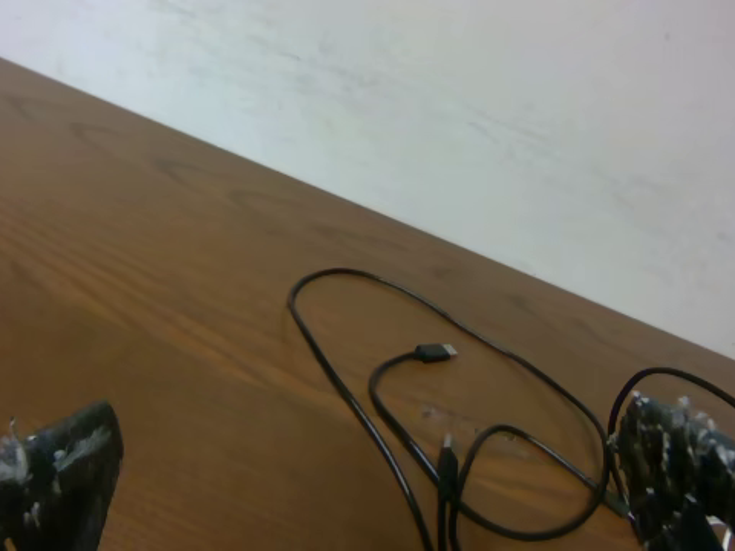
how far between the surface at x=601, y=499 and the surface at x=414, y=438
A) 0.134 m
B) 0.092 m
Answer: A) 0.134 m
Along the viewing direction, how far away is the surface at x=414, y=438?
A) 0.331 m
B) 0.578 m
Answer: A) 0.331 m
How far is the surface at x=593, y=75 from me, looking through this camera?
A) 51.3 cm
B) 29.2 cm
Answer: A) 51.3 cm
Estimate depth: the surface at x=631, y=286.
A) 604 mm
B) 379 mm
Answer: A) 604 mm
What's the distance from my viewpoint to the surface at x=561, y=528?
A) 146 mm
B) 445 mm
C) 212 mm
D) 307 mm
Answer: D) 307 mm
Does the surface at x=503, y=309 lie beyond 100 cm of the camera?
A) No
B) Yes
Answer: A) No
